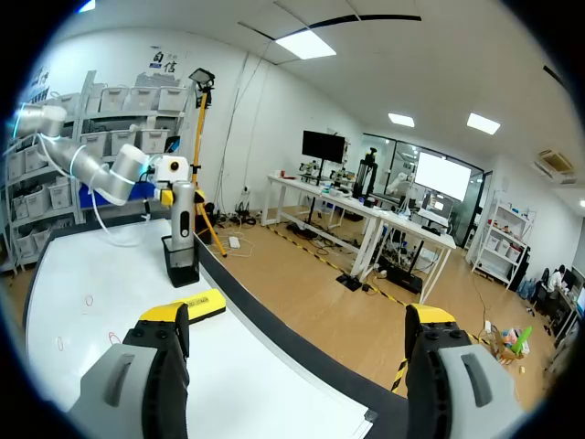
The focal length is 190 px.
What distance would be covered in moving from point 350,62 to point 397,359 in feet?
11.682

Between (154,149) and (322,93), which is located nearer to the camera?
(154,149)

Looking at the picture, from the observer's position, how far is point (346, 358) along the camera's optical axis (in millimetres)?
1000

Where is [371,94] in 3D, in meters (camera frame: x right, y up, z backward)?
(1.478, 2.564, -2.997)

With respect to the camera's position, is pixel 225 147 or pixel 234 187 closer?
pixel 225 147

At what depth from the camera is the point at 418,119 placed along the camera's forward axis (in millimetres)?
3277

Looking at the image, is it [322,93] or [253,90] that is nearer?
[253,90]

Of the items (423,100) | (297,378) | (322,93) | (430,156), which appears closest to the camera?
(297,378)

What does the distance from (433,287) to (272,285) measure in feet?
6.592

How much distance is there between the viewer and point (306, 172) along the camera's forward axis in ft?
10.398

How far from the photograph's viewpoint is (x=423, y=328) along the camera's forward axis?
0.237ft

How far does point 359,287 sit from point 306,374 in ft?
5.637

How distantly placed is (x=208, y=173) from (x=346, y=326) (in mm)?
2484

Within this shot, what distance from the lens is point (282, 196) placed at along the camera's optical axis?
2.858 m

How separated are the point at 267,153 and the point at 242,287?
3.006 m

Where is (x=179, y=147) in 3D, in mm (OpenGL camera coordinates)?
(-1458, 943, -1936)

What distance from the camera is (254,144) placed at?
2.835 m

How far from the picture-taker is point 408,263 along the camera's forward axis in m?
2.339

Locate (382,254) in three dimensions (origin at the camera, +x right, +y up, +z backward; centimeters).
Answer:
(119.1, -43.2, -248.5)

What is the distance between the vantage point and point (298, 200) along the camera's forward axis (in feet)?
13.169

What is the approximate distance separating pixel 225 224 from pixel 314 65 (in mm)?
2950

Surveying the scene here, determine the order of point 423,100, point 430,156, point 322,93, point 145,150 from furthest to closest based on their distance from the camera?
point 322,93
point 423,100
point 430,156
point 145,150

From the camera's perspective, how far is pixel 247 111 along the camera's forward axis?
8.228 feet
